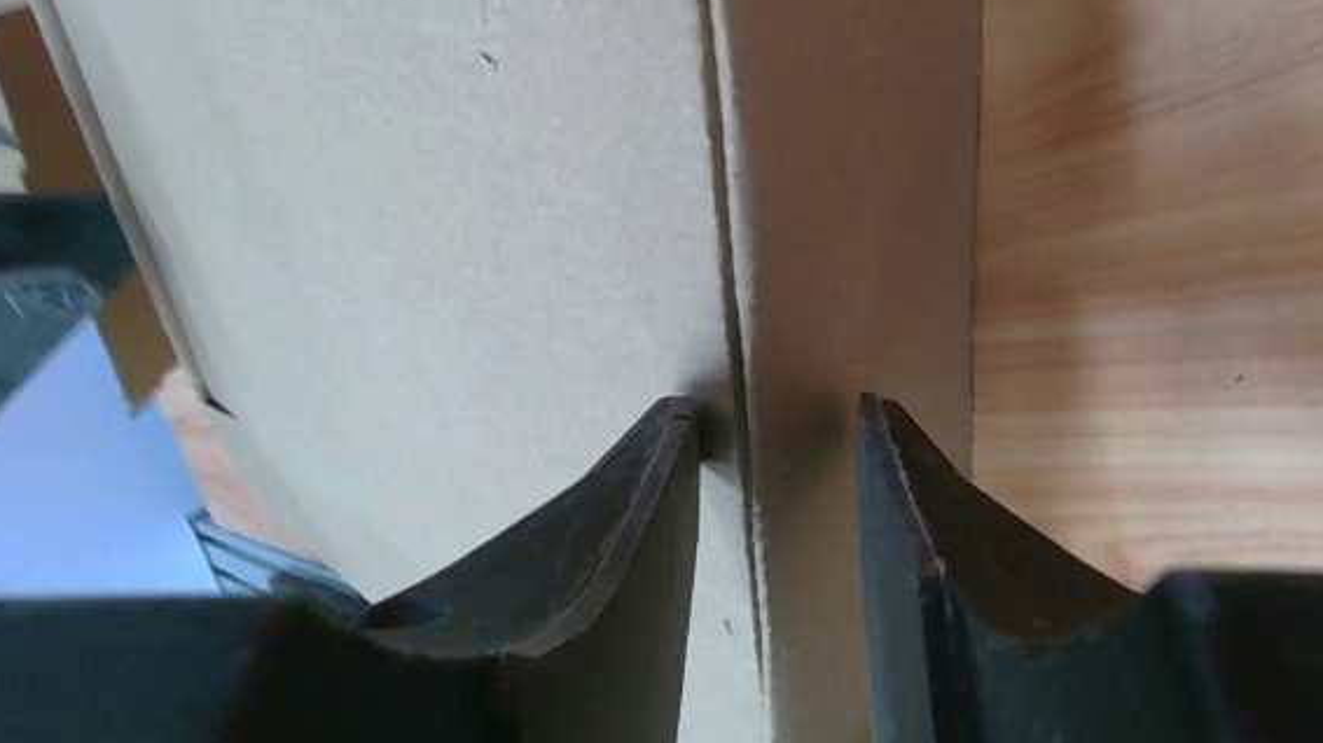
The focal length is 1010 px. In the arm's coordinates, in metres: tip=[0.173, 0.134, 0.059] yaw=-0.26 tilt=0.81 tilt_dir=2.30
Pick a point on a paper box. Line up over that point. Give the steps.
Paper box: pixel (503, 8)
Spot straight below the gripper: (938, 293)
Gap right in the image ≈ -0.036 m
Gap up in the image ≈ 0.055 m
Image right, in the arm's axes = (cos(yaw), sin(yaw)) = (cos(-0.26), sin(-0.26)) = (0.966, -0.257)
Image up, in the arm's axes = (-sin(yaw), cos(yaw)) = (0.257, 0.966)
Move = gap right × image right + gap up × image up = -0.036 × (0.966, -0.257) + 0.055 × (0.257, 0.966) = (-0.021, 0.062) m
Target = tip + move = (0.173, 0.134) + (-0.021, 0.062) = (0.152, 0.196) m
Length of the move = √((-0.021)² + 0.062²) = 0.065 m
Already lined up (within 0.02 m)? 0.065 ≥ 0.02, so no
